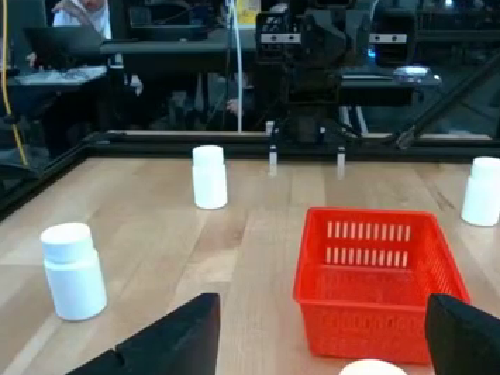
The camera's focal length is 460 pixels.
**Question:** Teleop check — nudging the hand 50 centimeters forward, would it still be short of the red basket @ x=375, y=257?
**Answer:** no

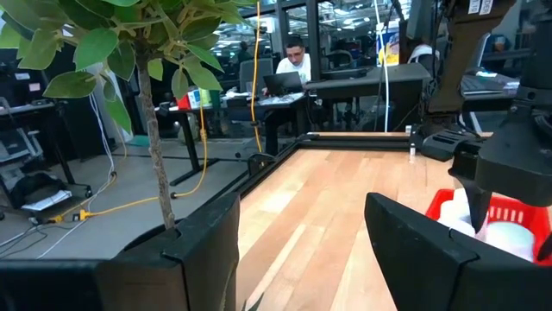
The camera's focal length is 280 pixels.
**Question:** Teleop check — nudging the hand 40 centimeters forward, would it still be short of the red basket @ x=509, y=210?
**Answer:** no

